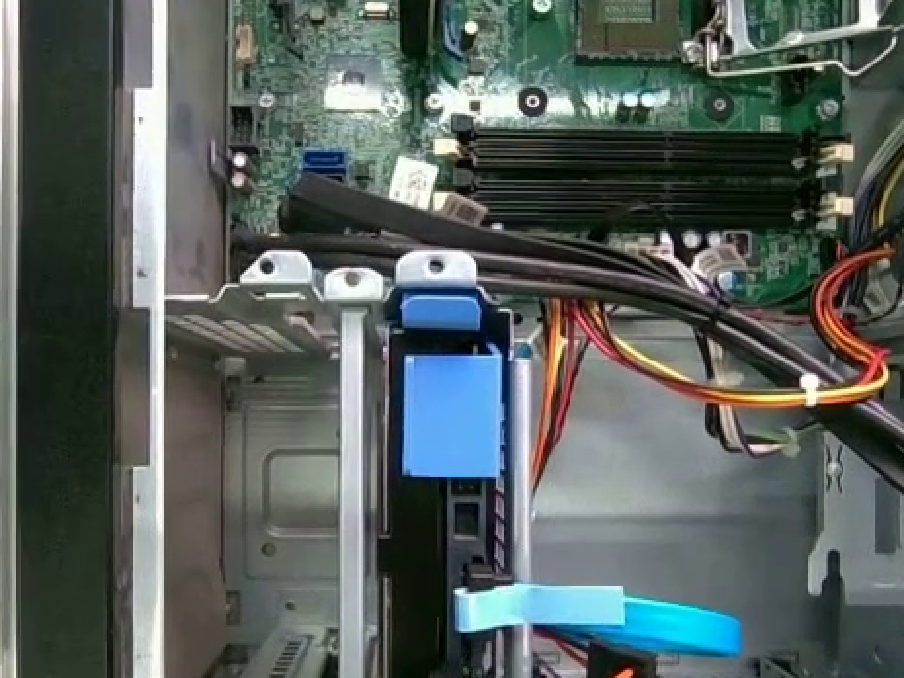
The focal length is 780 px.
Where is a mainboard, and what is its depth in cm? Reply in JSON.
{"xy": [563, 42], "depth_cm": 30.5}
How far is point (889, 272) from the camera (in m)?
0.288
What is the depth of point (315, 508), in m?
0.319
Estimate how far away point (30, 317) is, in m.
0.147
